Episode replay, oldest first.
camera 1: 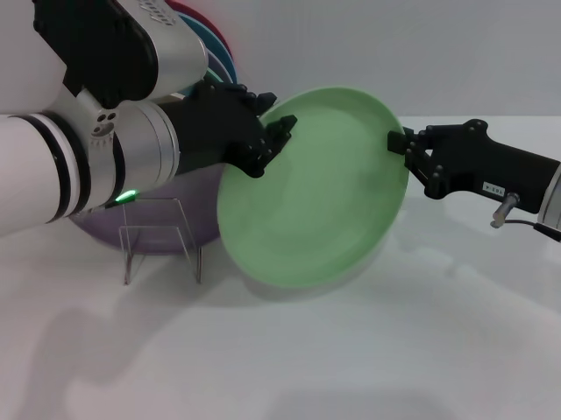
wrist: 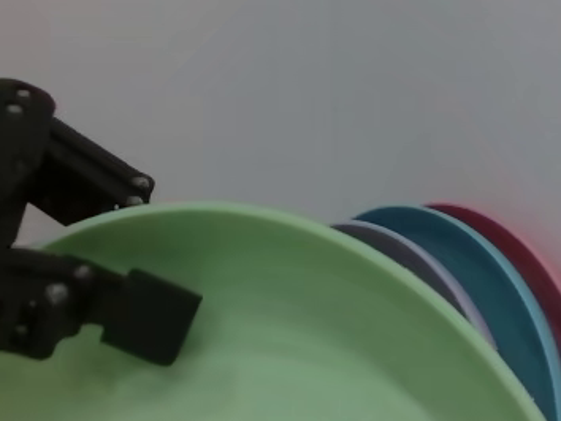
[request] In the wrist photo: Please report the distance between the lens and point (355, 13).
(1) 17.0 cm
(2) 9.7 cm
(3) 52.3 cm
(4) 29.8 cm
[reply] (3)
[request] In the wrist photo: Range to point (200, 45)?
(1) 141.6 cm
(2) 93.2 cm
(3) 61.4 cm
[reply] (3)
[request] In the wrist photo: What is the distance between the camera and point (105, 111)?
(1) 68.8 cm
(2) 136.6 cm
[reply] (1)
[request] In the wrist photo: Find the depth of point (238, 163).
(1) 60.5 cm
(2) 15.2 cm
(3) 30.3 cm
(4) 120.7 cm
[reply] (1)
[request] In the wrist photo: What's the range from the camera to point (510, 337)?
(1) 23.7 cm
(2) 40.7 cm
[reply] (2)
